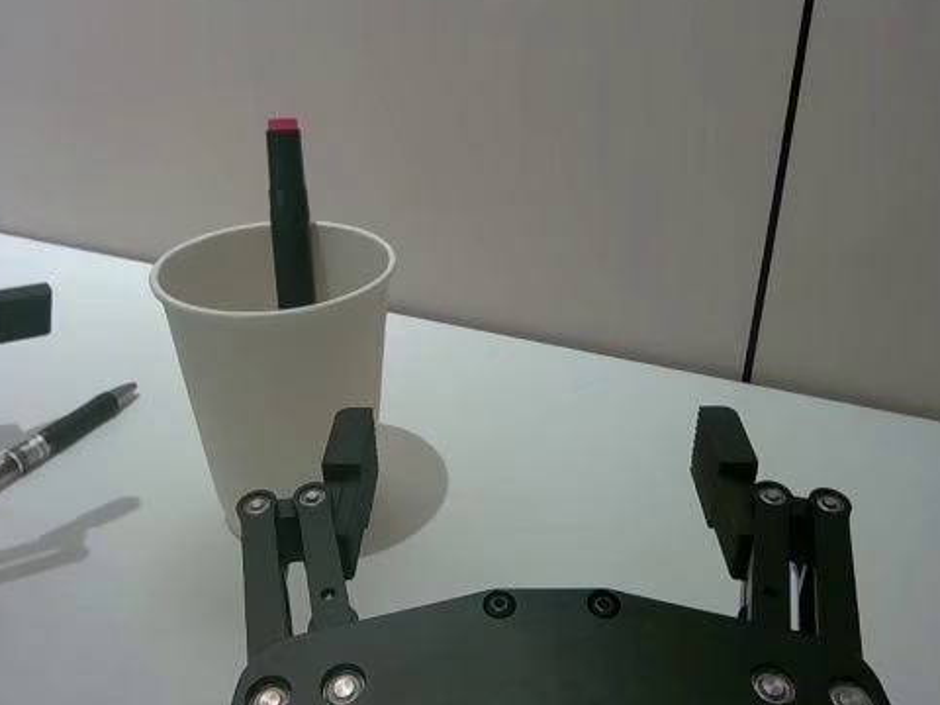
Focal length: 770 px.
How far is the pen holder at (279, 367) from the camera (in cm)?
27.3
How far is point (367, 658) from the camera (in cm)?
11.4
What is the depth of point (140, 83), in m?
0.511
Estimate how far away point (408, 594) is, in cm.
28.7
